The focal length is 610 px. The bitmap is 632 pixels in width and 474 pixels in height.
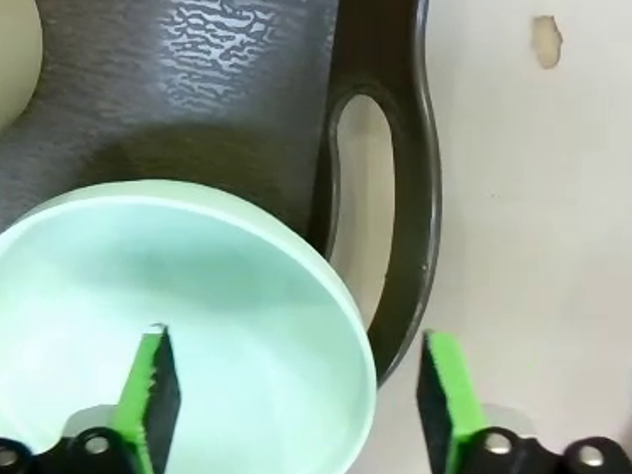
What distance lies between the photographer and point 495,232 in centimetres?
19.4

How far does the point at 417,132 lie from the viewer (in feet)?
0.485

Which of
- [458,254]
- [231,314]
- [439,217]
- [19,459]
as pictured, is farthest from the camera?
[458,254]

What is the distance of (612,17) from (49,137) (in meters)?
0.177

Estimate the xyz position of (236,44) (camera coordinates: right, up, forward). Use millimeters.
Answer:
(-22, 54, 166)

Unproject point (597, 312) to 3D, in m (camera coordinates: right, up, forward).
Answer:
(0.102, -0.028, 0.208)

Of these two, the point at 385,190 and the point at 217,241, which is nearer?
the point at 217,241

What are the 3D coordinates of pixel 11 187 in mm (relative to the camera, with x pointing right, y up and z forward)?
(-100, 15, 185)

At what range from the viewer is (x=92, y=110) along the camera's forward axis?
17.4 cm

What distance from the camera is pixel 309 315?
16.0 centimetres

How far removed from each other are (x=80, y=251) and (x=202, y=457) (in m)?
0.073

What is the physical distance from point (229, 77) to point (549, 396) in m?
0.168

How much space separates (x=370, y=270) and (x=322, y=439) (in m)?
0.056

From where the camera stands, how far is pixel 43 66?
0.552ft

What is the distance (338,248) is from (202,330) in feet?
0.162

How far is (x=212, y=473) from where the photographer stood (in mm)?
178

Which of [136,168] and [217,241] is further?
[136,168]

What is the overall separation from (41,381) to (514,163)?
6.38 inches

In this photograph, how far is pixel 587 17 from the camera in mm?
164

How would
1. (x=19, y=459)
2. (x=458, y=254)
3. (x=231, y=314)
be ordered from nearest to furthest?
(x=19, y=459) → (x=231, y=314) → (x=458, y=254)

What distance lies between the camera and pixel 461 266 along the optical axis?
0.199 metres

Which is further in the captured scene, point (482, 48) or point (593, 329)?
point (593, 329)

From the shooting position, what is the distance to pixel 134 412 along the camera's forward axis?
11.5cm
